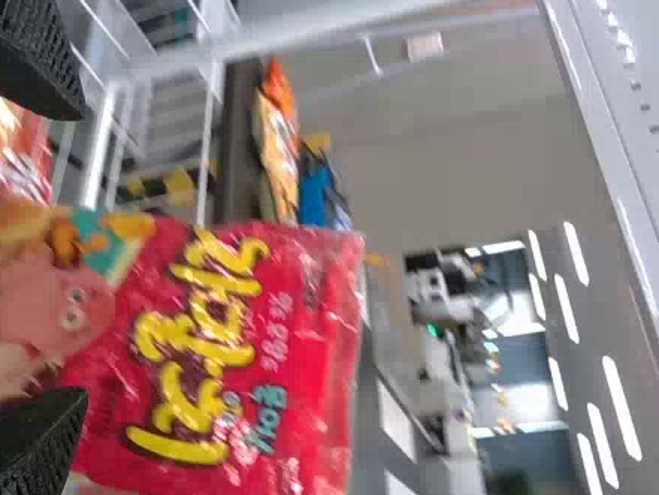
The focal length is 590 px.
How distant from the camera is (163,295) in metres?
0.28

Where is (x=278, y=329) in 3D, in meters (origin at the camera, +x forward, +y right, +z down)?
(0.288, -0.025, 0.040)

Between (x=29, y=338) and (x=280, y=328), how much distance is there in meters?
0.11

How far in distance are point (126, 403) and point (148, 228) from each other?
9.1 centimetres

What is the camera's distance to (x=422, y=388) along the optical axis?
7359mm

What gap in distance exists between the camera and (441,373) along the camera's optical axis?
7.29 m

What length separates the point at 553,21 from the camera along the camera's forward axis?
38.2 cm

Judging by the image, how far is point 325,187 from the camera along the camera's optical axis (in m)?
1.68

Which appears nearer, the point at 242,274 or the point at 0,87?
the point at 0,87

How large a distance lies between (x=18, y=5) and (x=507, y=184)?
208.4cm

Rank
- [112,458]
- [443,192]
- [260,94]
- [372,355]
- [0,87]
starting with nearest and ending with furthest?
[0,87]
[112,458]
[260,94]
[443,192]
[372,355]

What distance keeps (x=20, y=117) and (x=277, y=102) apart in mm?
1085

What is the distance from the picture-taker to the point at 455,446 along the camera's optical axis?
7454 mm

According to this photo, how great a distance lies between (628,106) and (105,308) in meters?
0.30

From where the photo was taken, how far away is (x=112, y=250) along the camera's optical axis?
0.29 metres

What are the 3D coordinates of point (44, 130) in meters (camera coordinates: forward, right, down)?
(0.410, -0.202, -0.083)

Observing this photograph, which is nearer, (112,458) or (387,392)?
(112,458)

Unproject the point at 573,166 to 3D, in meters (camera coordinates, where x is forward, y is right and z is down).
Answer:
(2.022, 0.827, -0.275)

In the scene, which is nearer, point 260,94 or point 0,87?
point 0,87

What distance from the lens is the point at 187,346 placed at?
268mm

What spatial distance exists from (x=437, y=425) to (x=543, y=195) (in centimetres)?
590.0

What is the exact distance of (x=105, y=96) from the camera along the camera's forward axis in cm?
48.4

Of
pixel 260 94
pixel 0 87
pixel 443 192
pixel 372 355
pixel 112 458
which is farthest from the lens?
pixel 372 355
